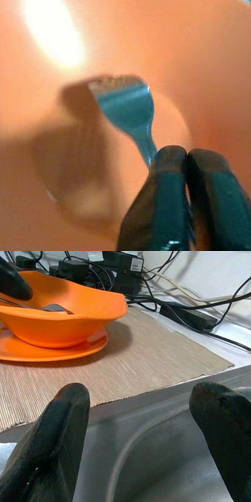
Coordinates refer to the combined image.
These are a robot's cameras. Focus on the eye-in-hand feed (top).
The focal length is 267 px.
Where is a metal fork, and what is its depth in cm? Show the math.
Pixel: (122, 104)
Endpoints: (116, 127), (152, 97)
Size in the image = √((152 − 116)² + (127 − 97)²) = 47 px
True size ≈ 2.8 cm
Distance from the camera = focal length × true size ÷ size in the image = 267 × 2.8 ÷ 47 = 15.9 cm
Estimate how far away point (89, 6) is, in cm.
15.5
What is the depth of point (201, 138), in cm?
17.3
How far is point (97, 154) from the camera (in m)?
0.160
